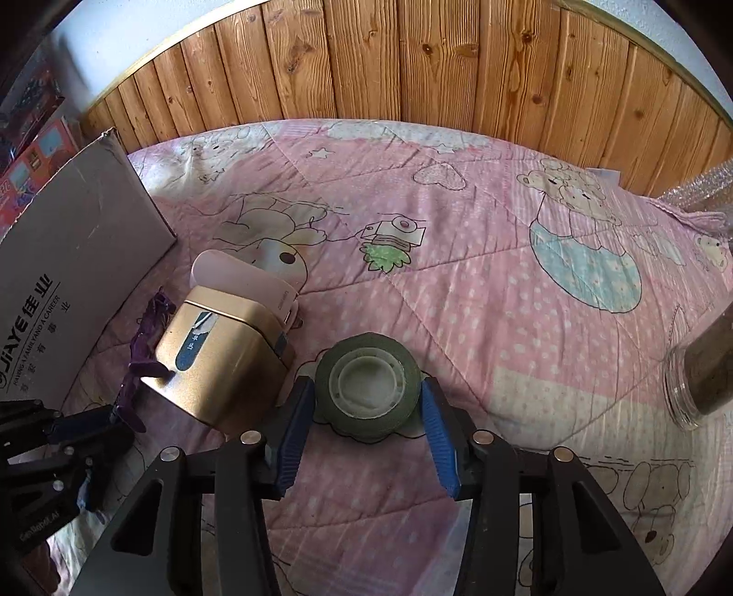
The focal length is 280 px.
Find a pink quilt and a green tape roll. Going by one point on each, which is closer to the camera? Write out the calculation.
Pink quilt: at (527, 282), depth ≈ 15.3 cm
Green tape roll: at (367, 377), depth ≈ 12.4 cm
Compare the depths: 12.4 < 15.3
Closer: green tape roll
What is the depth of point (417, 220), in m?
0.187
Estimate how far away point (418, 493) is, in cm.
9.8
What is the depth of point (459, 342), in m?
0.136
